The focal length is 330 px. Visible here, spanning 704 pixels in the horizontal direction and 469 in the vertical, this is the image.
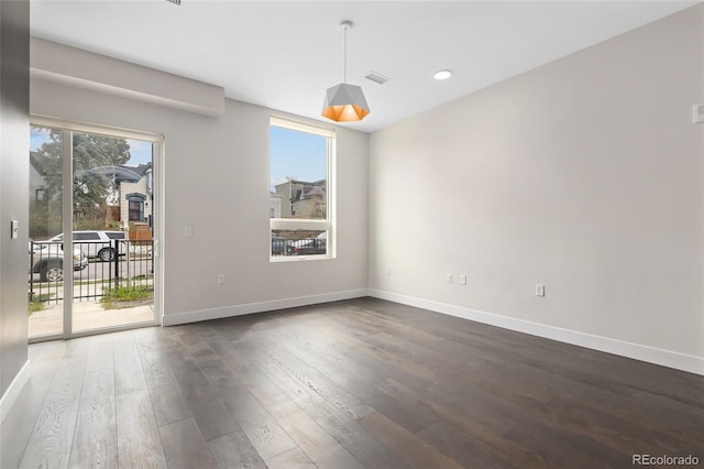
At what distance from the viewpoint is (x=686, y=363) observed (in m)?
2.68

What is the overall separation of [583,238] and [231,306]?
4.25 m

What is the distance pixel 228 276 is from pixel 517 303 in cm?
368

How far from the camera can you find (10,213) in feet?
7.12

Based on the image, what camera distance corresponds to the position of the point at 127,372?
265 cm

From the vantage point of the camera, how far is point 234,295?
4.49 metres

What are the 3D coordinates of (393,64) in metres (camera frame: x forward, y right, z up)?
(3.51, 0.44, 1.82)

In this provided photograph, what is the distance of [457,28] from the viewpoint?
2.91 meters

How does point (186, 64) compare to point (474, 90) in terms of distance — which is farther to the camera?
point (474, 90)

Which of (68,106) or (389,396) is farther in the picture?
(68,106)

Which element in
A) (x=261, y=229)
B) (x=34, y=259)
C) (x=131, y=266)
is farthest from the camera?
(x=261, y=229)

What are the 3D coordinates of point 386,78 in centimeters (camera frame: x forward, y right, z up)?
(383, 41, 182)

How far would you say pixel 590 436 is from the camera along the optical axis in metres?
1.83

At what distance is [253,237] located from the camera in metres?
4.66

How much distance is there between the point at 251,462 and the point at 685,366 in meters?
3.42

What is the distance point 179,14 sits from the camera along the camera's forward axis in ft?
8.98

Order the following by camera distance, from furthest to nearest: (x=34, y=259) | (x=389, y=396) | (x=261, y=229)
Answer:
(x=261, y=229) > (x=34, y=259) > (x=389, y=396)

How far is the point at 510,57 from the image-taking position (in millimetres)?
3404

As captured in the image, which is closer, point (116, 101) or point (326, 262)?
point (116, 101)

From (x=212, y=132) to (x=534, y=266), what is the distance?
4277mm

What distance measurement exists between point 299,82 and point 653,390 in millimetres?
4378

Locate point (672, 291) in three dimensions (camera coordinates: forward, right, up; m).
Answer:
(2.77, 2.72, -0.48)

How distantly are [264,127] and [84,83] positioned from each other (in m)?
2.03
